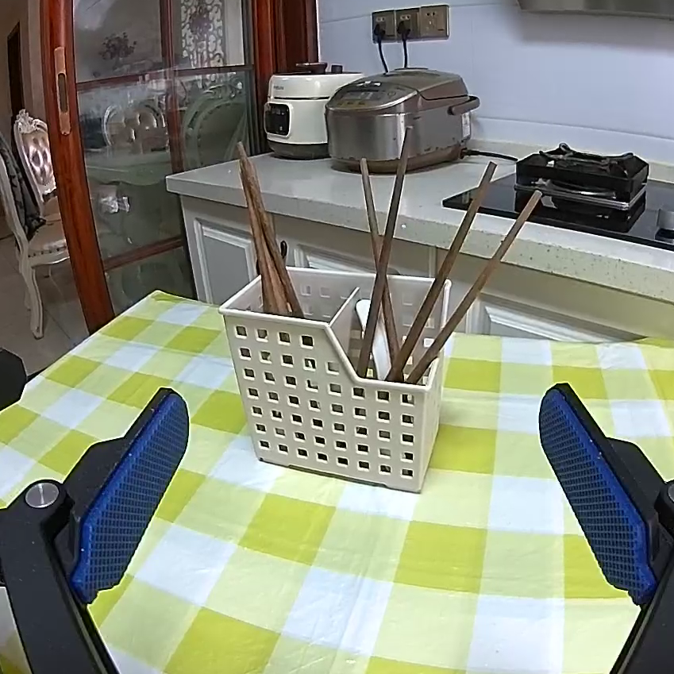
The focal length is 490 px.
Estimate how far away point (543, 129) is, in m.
1.121
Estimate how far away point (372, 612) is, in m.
0.251
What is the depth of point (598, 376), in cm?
47.3
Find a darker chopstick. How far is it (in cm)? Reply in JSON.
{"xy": [461, 311], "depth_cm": 32.4}
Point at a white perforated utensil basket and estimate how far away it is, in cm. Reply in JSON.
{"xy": [315, 415], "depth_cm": 34.2}
